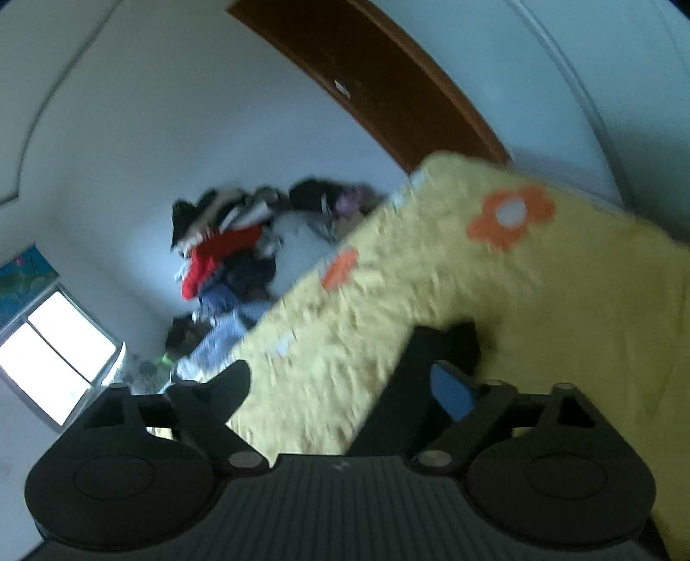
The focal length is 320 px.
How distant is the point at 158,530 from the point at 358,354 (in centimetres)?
30.4

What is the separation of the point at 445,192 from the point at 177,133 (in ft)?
7.880

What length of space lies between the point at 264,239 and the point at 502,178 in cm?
186.1

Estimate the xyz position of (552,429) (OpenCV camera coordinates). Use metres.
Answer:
(0.048, 0.032, 0.058)

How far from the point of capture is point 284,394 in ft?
1.329

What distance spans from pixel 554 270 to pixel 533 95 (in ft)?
2.324

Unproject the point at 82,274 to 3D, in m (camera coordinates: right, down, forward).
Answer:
(-2.622, -0.172, 2.440)

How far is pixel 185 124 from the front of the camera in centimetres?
199.3

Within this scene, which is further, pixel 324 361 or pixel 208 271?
pixel 208 271

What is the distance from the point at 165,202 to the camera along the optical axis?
2292mm

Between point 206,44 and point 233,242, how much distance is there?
61.59 inches

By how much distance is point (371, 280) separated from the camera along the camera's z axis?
1.368ft

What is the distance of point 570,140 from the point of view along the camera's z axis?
0.593 m

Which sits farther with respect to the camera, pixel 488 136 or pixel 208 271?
pixel 208 271

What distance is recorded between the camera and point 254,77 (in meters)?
1.855

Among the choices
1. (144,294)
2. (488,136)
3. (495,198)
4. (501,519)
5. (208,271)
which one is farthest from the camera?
(144,294)

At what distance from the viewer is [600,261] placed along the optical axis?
0.534 ft

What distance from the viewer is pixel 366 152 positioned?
213.5 cm

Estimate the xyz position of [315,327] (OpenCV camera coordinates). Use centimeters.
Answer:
(-4.3, 5.2, 46.4)

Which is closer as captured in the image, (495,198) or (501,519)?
(501,519)

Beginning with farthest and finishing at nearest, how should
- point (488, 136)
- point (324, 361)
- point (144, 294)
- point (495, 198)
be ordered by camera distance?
point (144, 294) → point (488, 136) → point (324, 361) → point (495, 198)

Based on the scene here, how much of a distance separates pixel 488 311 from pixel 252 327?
92.4 centimetres

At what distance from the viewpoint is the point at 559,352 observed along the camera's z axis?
0.157 meters
